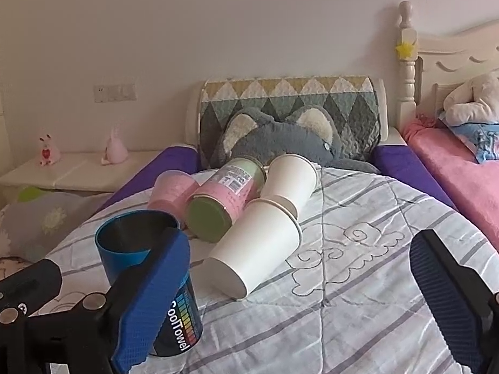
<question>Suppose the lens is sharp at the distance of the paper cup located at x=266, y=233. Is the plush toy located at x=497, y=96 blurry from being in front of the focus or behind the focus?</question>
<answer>behind the focus</answer>
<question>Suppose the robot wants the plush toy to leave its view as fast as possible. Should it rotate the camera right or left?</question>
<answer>left</answer>
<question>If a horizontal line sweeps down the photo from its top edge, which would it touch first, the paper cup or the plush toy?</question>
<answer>the plush toy</answer>
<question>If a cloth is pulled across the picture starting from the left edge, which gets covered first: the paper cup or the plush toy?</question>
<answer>the paper cup</answer>
